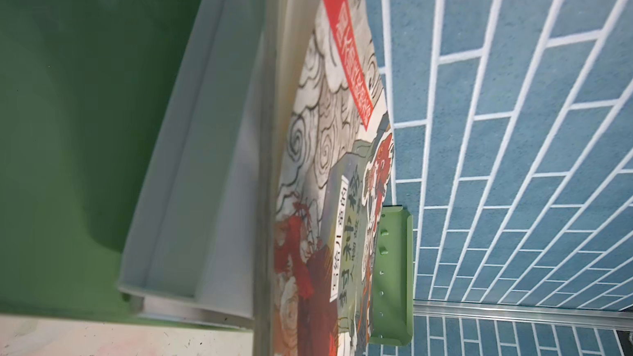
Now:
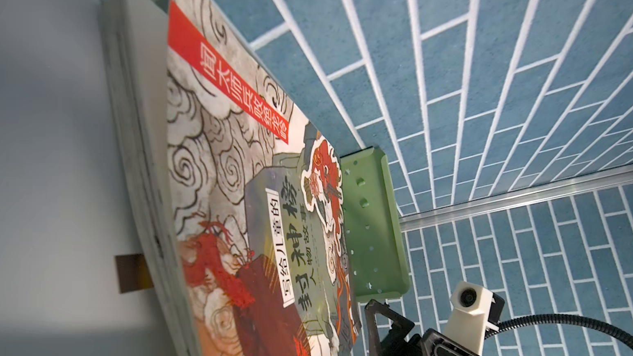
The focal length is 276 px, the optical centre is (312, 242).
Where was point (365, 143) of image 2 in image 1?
[397, 200]
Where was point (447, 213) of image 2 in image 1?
[439, 307]
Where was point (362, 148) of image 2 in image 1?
[393, 204]
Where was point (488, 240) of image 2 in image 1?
[474, 344]
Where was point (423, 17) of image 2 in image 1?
[481, 102]
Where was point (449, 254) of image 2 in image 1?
[436, 348]
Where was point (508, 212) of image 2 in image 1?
[495, 323]
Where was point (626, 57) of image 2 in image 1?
[614, 194]
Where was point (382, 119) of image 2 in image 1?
[419, 181]
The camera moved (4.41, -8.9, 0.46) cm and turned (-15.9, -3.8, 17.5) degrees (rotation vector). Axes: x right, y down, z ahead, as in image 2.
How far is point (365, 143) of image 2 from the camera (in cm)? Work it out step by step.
Same point in image 1: (397, 200)
Lens distortion: small, but non-square pixels can throw off triangulation
Depth ≈ 38.5 cm
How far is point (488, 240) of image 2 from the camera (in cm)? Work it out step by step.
Same point in image 1: (474, 344)
Lens distortion: small, but non-square pixels can throw off triangulation
Depth ≈ 70.0 cm
